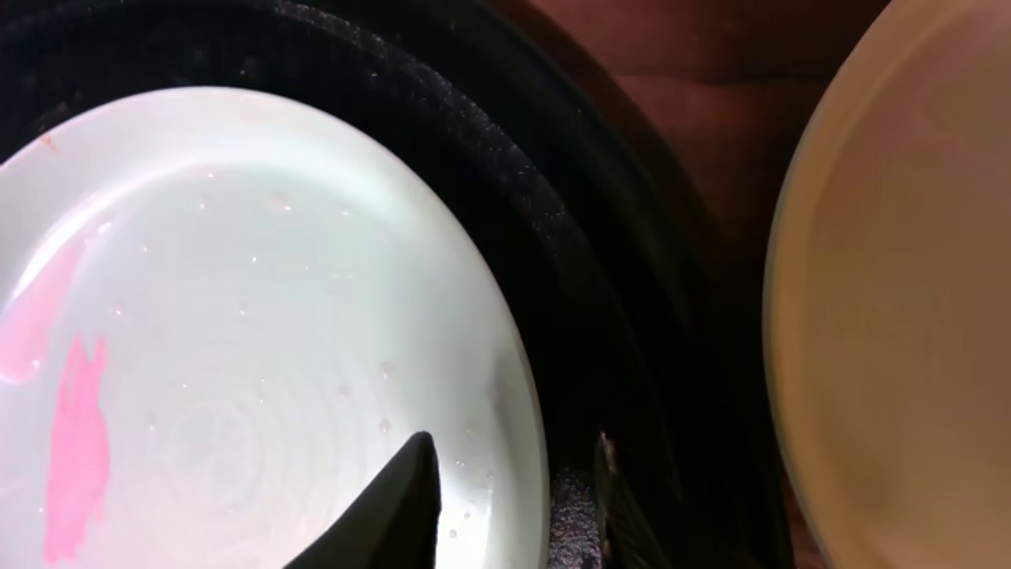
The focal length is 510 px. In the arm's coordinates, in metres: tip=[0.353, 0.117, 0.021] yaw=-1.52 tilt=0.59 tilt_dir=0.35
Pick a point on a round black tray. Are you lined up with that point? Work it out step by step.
Round black tray: pixel (615, 285)
Spot straight below the gripper: (519, 447)
Gap right in the picture ≈ 0.023 m
Gap up in the picture ≈ 0.037 m
Picture right, in the arm's axes = (cos(yaw), sin(yaw)) = (cos(-1.52), sin(-1.52)) = (0.051, -0.999)
Picture up, in the arm's axes = (-sin(yaw), cos(yaw)) = (0.999, 0.051)
Move = gap right × picture right + gap up × picture up = 0.023 × (0.051, -0.999) + 0.037 × (0.999, 0.051) = (0.038, -0.021) m
Goal = tip + move = (0.353, 0.117) + (0.038, -0.021) = (0.391, 0.096) m
Length of the move = √(0.038² + (-0.021)²) = 0.043 m
Lined up (within 0.02 m)? 0.043 ≥ 0.02, so no
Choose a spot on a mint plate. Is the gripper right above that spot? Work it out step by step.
Mint plate: pixel (237, 316)
Spot straight below the gripper: (519, 447)
Gap right in the picture ≈ -0.077 m
Gap up in the picture ≈ 0.031 m
Picture right, in the arm's axes = (cos(yaw), sin(yaw)) = (cos(-1.52), sin(-1.52)) = (0.051, -0.999)
Picture up, in the arm's axes = (-sin(yaw), cos(yaw)) = (0.999, 0.051)
Move = gap right × picture right + gap up × picture up = -0.077 × (0.051, -0.999) + 0.031 × (0.999, 0.051) = (0.027, 0.079) m
Goal = tip + move = (0.353, 0.117) + (0.027, 0.079) = (0.380, 0.196) m
Length of the move = √(0.027² + 0.079²) = 0.083 m
Lined up (within 0.02 m)? 0.083 ≥ 0.02, so no
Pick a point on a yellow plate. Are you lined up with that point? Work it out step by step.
Yellow plate: pixel (901, 316)
Spot straight below the gripper: (519, 447)
Gap right in the picture ≈ 0.082 m
Gap up in the picture ≈ 0.029 m
Picture right, in the arm's axes = (cos(yaw), sin(yaw)) = (cos(-1.52), sin(-1.52)) = (0.051, -0.999)
Picture up, in the arm's axes = (-sin(yaw), cos(yaw)) = (0.999, 0.051)
Move = gap right × picture right + gap up × picture up = 0.082 × (0.051, -0.999) + 0.029 × (0.999, 0.051) = (0.033, -0.080) m
Goal = tip + move = (0.353, 0.117) + (0.033, -0.080) = (0.386, 0.037) m
Length of the move = √(0.033² + (-0.080)²) = 0.087 m
Lined up (within 0.02 m)? 0.087 ≥ 0.02, so no
